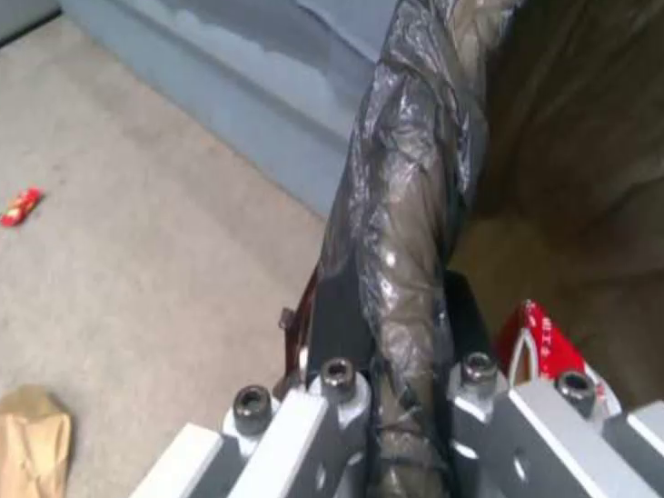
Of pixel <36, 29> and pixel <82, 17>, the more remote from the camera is pixel <36, 29>.
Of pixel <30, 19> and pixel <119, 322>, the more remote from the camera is pixel <30, 19>.
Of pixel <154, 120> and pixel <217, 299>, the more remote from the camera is pixel <154, 120>.
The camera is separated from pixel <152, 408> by 24 inches.
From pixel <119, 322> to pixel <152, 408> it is 6 inches.
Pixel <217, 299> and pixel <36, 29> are 48 inches apart.
